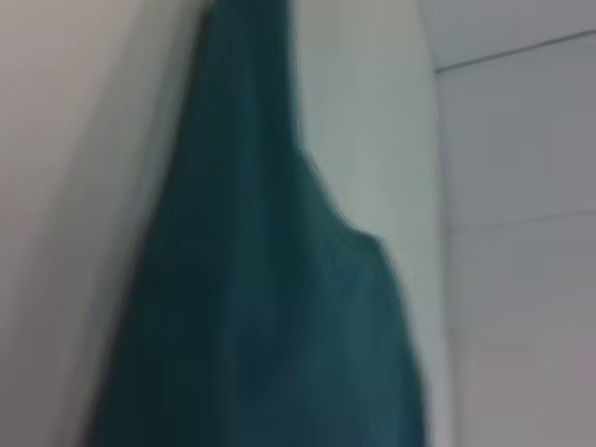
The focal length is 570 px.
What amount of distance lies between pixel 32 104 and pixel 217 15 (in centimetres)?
12.8

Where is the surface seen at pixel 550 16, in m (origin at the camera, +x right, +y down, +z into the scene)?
(0.467, -0.382, 1.034)

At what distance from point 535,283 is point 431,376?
13.64 inches

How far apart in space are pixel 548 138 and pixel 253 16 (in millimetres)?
844

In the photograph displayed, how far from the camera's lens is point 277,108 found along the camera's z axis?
1.035ft

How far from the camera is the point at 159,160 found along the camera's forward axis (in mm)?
202

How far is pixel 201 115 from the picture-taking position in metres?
0.234

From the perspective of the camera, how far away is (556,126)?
39.57 inches

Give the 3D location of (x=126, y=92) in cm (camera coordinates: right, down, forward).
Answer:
(-5.5, -4.5, 19.0)

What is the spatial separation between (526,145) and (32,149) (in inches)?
39.21

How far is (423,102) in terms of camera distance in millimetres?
879

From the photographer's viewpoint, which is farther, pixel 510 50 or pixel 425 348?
pixel 510 50

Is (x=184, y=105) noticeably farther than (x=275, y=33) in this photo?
No

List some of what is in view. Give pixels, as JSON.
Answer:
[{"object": "teal fabric", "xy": [270, 318]}]

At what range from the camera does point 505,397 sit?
84.1 centimetres

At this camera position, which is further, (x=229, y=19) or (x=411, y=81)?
(x=411, y=81)

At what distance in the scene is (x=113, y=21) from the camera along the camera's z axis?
192mm

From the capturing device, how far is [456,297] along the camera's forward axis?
3.076ft
